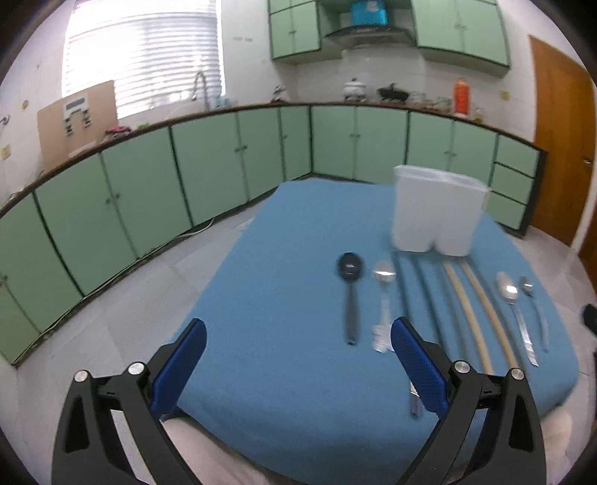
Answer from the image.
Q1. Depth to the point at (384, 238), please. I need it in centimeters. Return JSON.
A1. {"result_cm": 37.3}

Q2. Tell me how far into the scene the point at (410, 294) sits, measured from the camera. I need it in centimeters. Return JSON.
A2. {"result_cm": 26.7}

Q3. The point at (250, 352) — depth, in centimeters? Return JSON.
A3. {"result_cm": 21.7}

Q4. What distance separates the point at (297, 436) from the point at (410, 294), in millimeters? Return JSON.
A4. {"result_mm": 214}

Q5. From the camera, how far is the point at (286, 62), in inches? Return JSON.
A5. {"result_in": 77.2}

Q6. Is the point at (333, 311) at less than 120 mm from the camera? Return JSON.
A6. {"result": false}

